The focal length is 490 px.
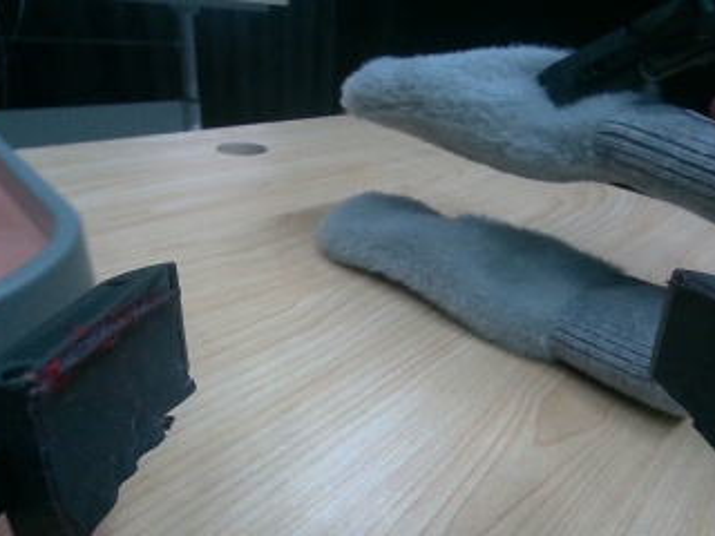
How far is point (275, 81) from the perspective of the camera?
1.802 metres

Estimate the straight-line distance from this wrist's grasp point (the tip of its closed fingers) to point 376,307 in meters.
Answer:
0.138

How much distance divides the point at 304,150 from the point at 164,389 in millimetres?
446

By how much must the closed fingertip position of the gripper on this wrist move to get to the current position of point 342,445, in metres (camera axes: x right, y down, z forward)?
(-0.018, 0.054, 0.056)

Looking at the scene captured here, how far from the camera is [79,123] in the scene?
146.3 centimetres

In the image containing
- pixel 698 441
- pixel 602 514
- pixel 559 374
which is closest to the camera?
pixel 602 514

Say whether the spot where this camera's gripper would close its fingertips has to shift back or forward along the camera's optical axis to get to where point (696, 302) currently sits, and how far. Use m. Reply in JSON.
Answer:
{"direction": "back", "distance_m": 0.033}

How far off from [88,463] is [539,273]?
213 mm

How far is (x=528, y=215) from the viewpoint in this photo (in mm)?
388

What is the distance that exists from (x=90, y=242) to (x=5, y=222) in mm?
146

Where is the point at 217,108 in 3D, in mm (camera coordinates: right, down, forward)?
(-500, -575, 1757)

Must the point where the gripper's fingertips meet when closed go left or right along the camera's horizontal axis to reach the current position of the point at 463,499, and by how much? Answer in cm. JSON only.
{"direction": "right", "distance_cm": 2.1}

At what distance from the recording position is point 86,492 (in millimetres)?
64

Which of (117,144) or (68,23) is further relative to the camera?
(68,23)

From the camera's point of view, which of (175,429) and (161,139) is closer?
(175,429)

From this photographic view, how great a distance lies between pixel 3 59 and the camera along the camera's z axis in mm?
1392

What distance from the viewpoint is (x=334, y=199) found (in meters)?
0.385

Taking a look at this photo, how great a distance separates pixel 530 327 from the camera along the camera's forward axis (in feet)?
0.709

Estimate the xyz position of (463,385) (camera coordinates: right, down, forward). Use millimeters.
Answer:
(45, 49, 202)

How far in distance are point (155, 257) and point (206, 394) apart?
122mm

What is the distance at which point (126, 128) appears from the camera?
1529mm

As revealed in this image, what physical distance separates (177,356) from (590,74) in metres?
0.204

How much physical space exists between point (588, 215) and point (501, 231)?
182 millimetres

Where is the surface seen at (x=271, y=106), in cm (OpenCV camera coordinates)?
(-32.2, -61.1, 183.8)

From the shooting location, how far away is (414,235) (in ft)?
0.855

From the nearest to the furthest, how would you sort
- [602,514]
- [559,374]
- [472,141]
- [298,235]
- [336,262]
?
[602,514] < [559,374] < [472,141] < [336,262] < [298,235]

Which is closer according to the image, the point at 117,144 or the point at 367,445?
the point at 367,445
